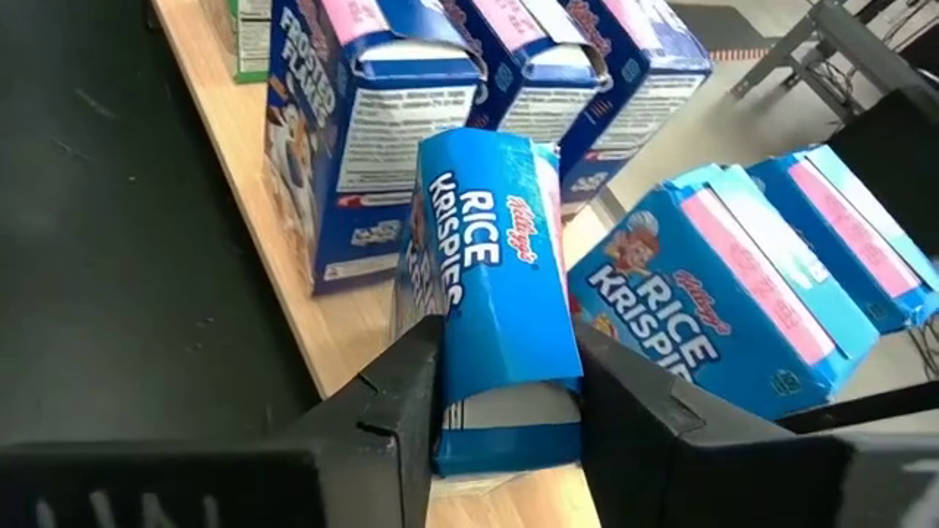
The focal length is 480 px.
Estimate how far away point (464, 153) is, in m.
0.113
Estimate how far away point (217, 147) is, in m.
0.238
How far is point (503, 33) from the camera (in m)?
0.147
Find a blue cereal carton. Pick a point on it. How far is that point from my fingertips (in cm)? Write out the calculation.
Where the fingertips would meet: at (514, 344), depth ≈ 10.9 cm
Blue cereal carton: at (882, 269), depth ≈ 16.1 cm
Ahead = object depth − fingertip depth = 16.1 − 10.9 = 5.2 cm
Right of the fingertips ≈ 13.1 cm
Down from the fingertips ≈ -1.7 cm
Total distance = √(ahead² + right² + down²) = √(5.2² + 13.1² + (-1.7)²) = 14.2 cm
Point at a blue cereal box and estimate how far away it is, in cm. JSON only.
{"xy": [702, 283], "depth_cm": 14.1}
